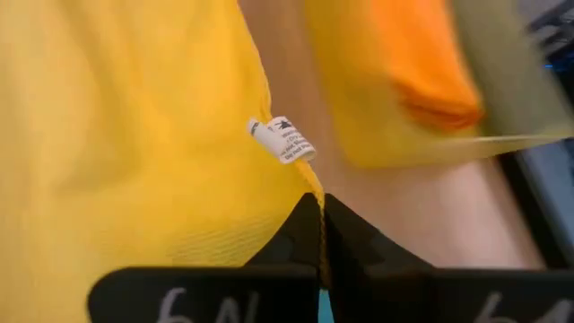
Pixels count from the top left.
Of the point at (357, 114) and the point at (47, 105), which has the smaller depth?
1: the point at (47, 105)
2: the point at (357, 114)

1

Guess how far the point at (91, 160) is from the lens.
1: 15 centimeters
2: 9 centimeters

1

Assess if the point at (55, 123) is at a larger distance from the camera than the point at (358, 80).
1: Yes
2: No

2

Camera distance of the point at (353, 61)?
1: 12 centimeters
2: 23 centimeters

2

What's the z-distance of the point at (21, 98) from the camera?
1: 14 centimeters
2: 7 centimeters

1

Length of the straight line joining the point at (353, 61) and the point at (47, 105)?
1: 43 centimeters
2: 20 centimeters

2

